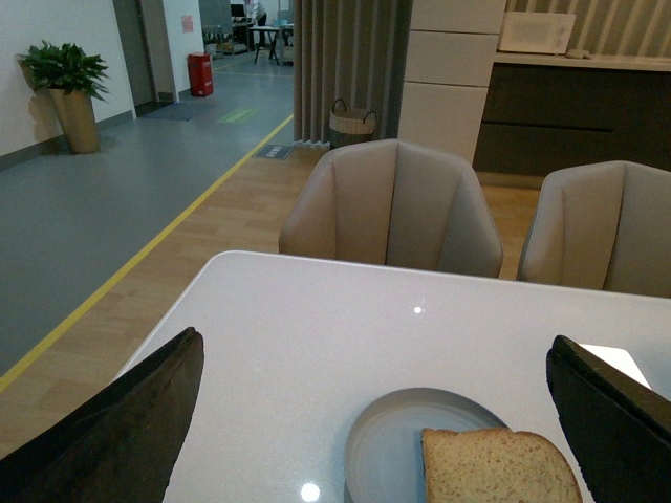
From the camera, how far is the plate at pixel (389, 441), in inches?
18.6 inches
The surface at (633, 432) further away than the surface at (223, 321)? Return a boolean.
False
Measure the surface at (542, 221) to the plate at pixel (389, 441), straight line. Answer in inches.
22.9 inches
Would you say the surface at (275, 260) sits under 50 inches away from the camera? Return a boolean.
True
